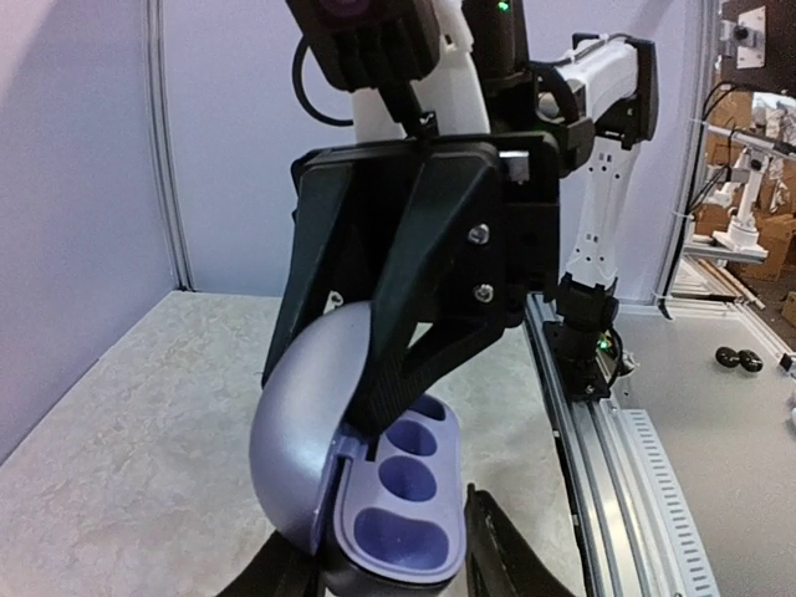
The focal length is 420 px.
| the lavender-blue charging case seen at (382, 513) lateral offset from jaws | Left: 0.1 inches. |
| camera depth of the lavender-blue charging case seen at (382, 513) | 2.9 inches. |
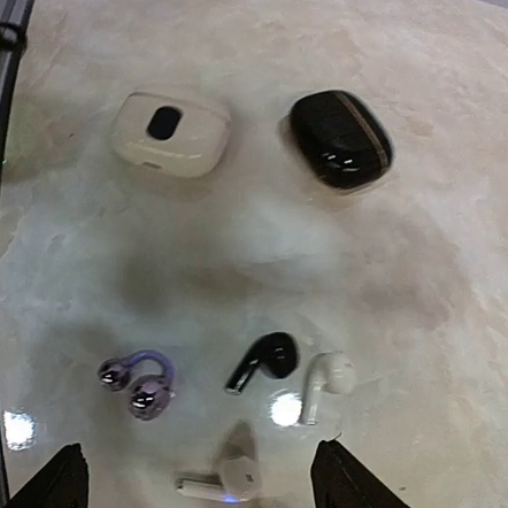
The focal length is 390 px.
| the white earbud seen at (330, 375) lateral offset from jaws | Right: 2.0 inches. |
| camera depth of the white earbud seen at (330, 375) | 5.7 inches. |
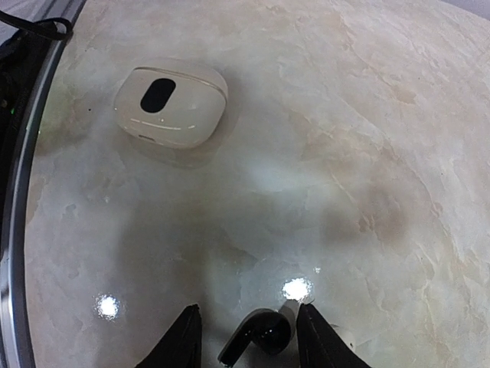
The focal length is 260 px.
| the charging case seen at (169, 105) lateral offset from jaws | Left: 1.3 inches. |
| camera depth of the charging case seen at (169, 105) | 4.1 inches. |
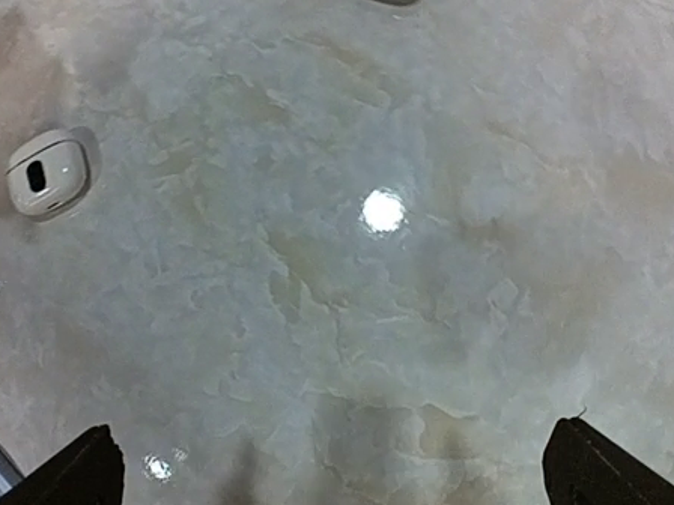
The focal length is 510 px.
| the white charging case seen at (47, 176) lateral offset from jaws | Left: 6.4 inches. |
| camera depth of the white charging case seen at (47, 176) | 10.5 inches. |
